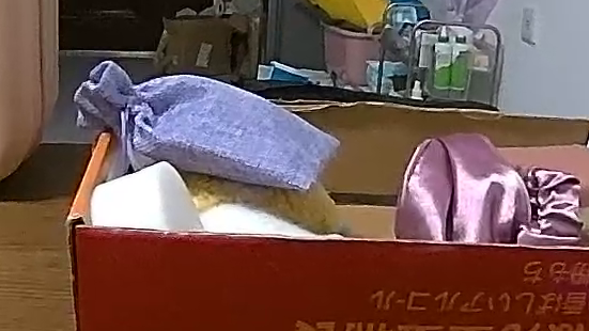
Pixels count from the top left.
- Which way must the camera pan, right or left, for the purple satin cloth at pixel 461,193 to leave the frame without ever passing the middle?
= left
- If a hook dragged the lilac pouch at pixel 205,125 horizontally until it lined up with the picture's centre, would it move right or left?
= right
